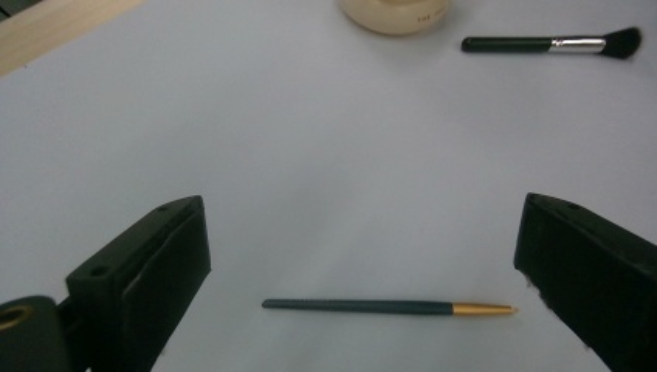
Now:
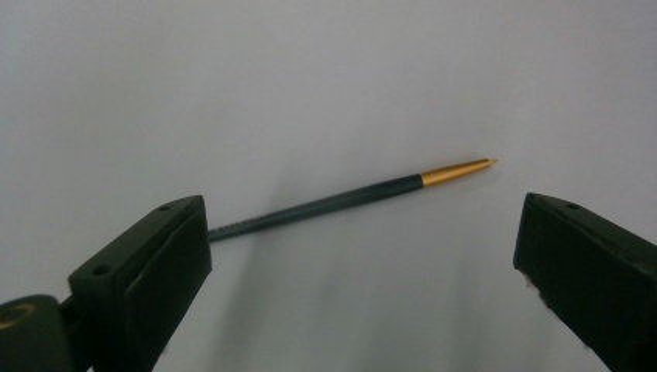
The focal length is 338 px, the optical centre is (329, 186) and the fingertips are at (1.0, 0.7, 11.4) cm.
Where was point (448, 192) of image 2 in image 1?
[473, 325]
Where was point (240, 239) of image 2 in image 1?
[283, 312]
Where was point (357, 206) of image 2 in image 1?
[393, 314]
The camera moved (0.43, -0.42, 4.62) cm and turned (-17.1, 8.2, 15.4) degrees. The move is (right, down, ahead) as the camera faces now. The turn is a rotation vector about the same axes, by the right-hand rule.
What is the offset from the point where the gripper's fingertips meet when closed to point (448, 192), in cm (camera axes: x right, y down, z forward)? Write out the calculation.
Same point in image 1: (473, 325)
Lens distortion: small
With the camera's turn undone = (473, 325) rotated by (17.1, -8.2, -15.4) degrees = (428, 182)
Shift in x = 428 - 448 = -20 px
Pixels from centre = 428 - 329 = 99 px
Depth = (focal length × move right - pixels from centre × move ahead) / shift = (338 × 0.43 - 99 × 4.62) / (-20) = (145.34 - 457.38) / (-20) = -312.04 / (-20) = 15.6 cm
Right of the camera = (x - centre x) × depth / focal length = (448 - 329) × 15.6 / 338 = 5.5 cm
Down from the camera = (y - centre y) × depth / focal length = (192 - 186) × 15.6 / 338 = 0.3 cm
Offset = (right, down, depth) - fingertips = (5.5, 0.3, 15.6) - (1.0, 0.7, 11.4) = (4.5, -0.4, 4.2) cm
Is that point where the fingertips would close? no
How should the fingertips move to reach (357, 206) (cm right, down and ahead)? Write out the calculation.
Same point in image 1: (393, 314)
Lens distortion: small
With the camera's turn undone = (393, 314) rotated by (17.1, -8.2, -15.4) degrees = (358, 194)
Shift in y = 194 - 206 = -12 px
Pixels from centre = 194 - 186 = 8 px
Depth = (focal length × move down - pixels from centre × move ahead) / shift = (338 × (-0.42) - 8 × 4.62) / (-12) = (-141.96 - 36.96) / (-12) = -178.92 / (-12) = 14.9 cm
Right of the camera = (x - centre x) × depth / focal length = (357 - 329) × 14.9 / 338 = 1.2 cm
Down from the camera = (y - centre y) × depth / focal length = (206 - 186) × 14.9 / 338 = 0.9 cm
Offset = (right, down, depth) - fingertips = (1.2, 0.9, 14.9) - (1.0, 0.7, 11.4) = (0.2, 0.2, 3.5) cm
Is that point where the fingertips would close? no
